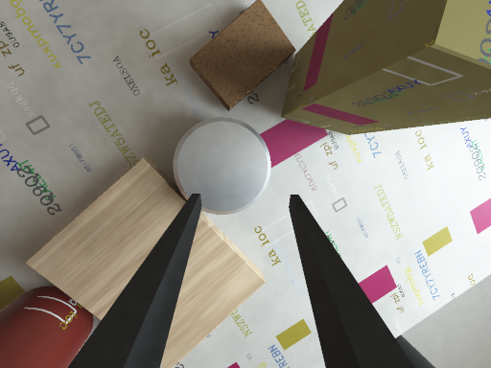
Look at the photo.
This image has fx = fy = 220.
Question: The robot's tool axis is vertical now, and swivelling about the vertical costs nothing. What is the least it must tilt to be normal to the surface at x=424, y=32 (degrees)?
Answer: About 90 degrees.

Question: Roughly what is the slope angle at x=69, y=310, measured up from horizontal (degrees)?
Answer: About 90 degrees.

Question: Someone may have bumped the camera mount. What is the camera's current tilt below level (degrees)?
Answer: About 78 degrees.

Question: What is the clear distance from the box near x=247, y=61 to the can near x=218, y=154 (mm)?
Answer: About 10 mm.

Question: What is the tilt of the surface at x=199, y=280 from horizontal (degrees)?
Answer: About 0 degrees.

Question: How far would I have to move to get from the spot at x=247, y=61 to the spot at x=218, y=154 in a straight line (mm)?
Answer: About 88 mm.

